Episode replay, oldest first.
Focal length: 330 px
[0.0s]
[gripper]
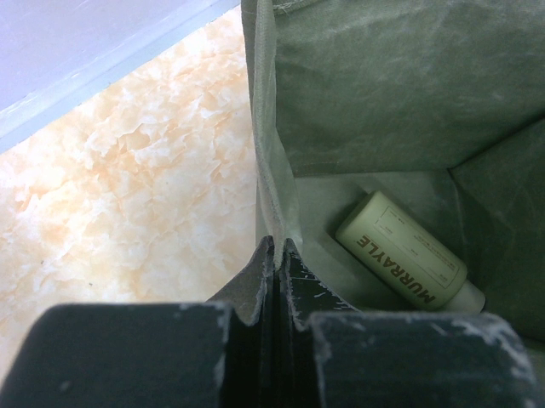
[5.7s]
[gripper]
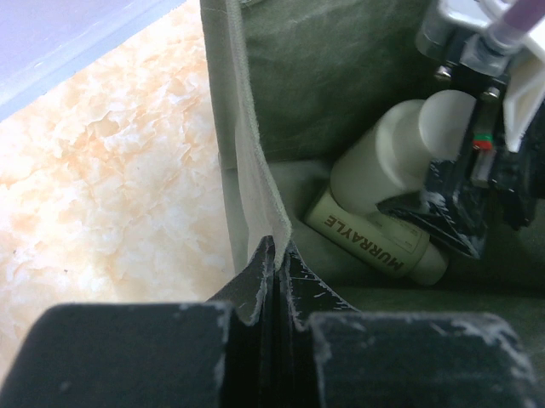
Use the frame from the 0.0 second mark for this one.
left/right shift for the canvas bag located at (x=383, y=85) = Right: 73 mm.
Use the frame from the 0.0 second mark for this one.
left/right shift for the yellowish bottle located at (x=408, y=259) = Right: 125 mm.
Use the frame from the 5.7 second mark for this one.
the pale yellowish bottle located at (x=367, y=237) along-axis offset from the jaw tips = 111 mm.
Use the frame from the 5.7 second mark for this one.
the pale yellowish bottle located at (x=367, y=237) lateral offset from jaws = Right: 90 mm.
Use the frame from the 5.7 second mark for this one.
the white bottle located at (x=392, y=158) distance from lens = 246 mm.
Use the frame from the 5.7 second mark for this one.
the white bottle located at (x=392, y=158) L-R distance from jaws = Right: 84 mm.
